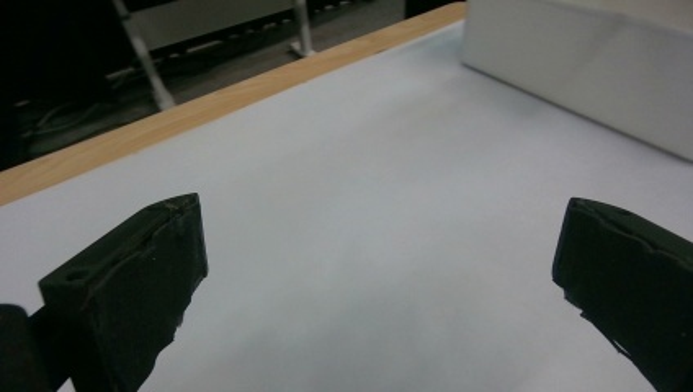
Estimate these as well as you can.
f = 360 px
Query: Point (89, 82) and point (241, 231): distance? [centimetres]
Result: 155.6 centimeters
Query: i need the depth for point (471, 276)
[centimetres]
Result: 23.3 centimeters
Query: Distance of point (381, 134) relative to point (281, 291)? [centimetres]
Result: 18.2 centimeters
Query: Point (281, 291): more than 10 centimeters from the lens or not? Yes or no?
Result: yes
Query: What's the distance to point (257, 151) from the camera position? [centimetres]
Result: 33.7 centimeters
